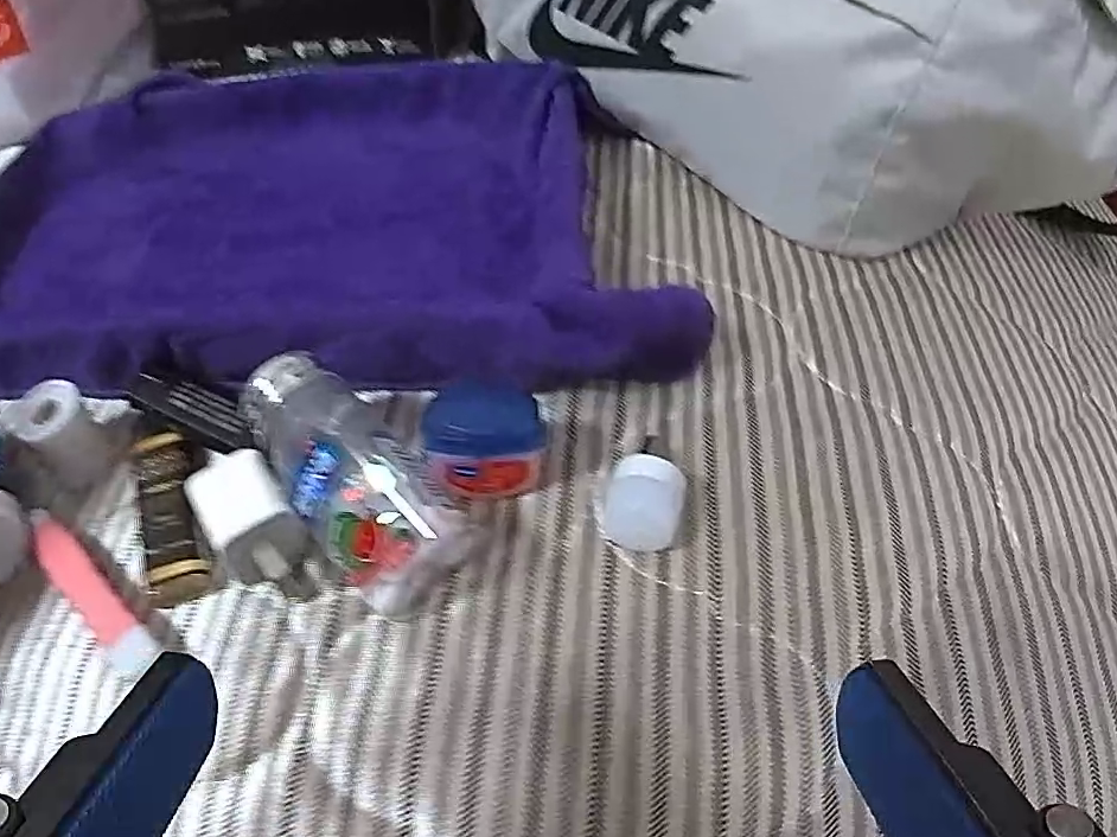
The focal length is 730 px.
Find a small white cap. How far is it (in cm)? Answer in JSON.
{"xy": [640, 502], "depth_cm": 21.1}
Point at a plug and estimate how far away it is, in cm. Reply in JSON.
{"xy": [246, 517], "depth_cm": 19.8}
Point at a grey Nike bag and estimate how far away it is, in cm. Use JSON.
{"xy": [846, 39], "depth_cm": 23.1}
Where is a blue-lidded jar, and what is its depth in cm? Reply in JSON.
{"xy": [485, 445], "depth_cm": 20.9}
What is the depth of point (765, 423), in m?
0.248
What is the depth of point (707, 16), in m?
0.272
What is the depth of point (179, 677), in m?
0.095
